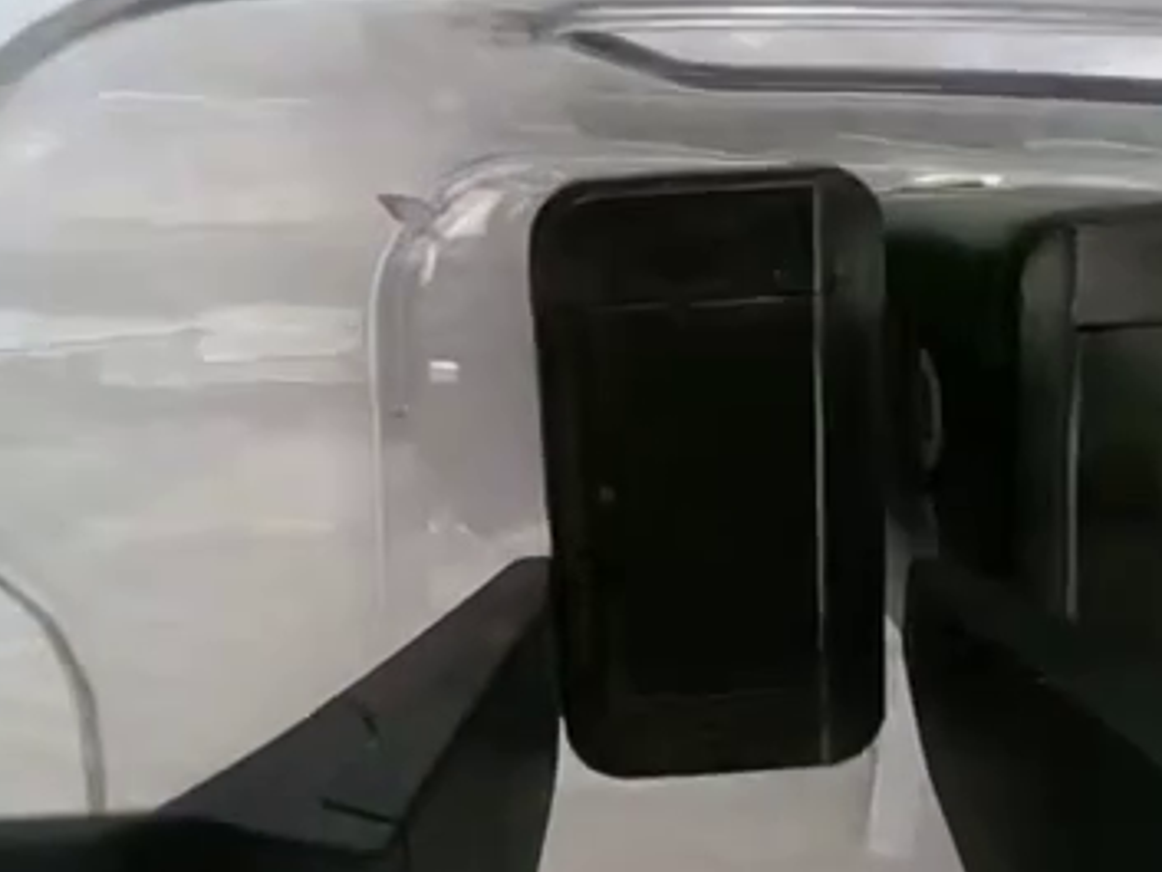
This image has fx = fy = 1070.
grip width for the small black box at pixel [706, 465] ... 3.1 centimetres.
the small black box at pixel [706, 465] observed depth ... 9.7 centimetres.
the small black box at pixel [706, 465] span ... 5.6 centimetres.
